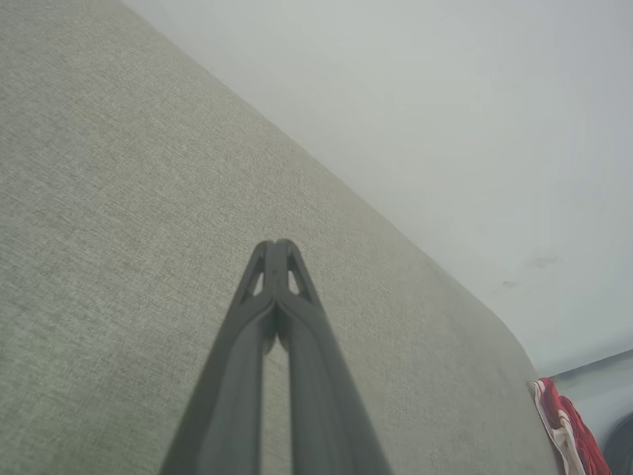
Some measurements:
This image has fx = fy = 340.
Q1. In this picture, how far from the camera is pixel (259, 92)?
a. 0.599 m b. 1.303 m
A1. a

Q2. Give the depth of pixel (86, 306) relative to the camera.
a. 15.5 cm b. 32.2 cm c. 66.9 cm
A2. a

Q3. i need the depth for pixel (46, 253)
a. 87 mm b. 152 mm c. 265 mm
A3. b

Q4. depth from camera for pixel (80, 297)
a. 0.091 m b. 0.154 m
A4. b

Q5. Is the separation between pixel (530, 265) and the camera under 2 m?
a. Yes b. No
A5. a

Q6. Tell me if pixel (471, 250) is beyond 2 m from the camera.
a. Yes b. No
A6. b

